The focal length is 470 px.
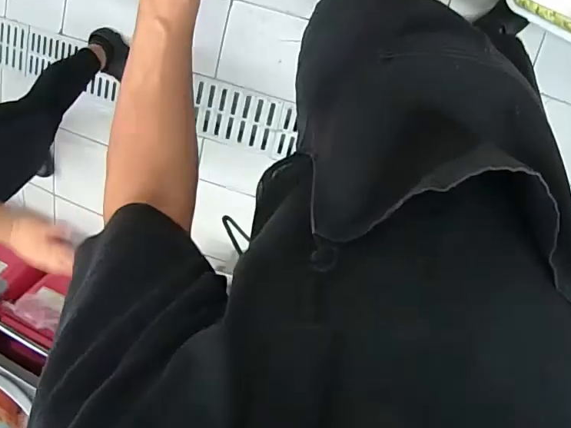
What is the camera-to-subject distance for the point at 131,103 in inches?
14.96

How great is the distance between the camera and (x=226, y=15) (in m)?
1.318

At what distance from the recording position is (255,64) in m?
1.365

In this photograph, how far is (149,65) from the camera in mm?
374

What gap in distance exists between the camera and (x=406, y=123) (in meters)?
0.368

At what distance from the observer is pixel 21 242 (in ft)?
2.396

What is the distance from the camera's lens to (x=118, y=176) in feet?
1.245

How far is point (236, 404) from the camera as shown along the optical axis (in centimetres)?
20.0
